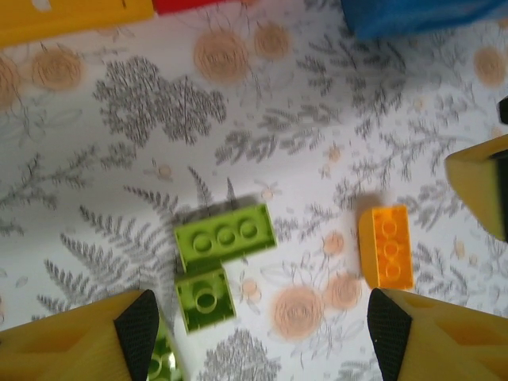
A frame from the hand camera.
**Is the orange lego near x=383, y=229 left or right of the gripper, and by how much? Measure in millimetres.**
92 mm to the right

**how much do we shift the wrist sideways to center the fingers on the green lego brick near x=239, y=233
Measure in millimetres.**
14 mm to the left

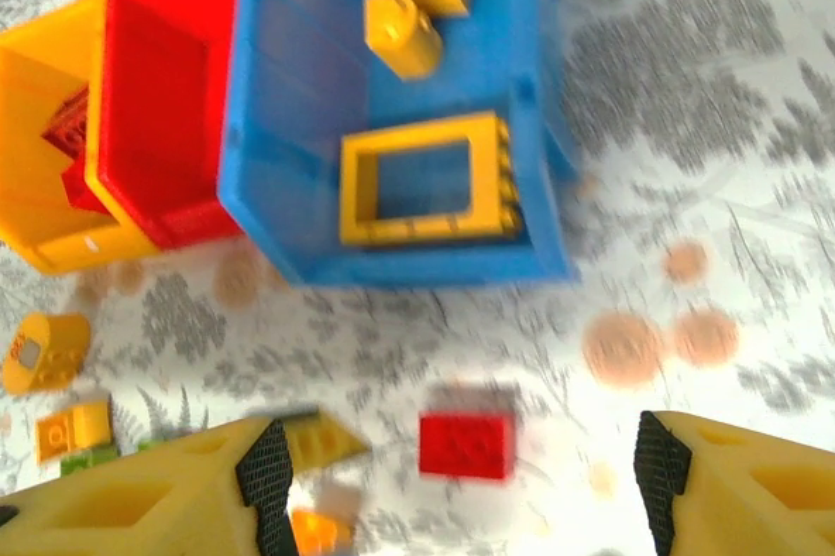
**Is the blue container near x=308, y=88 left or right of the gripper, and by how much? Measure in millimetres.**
81 mm to the left

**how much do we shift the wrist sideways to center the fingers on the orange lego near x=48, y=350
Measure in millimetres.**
298 mm to the left

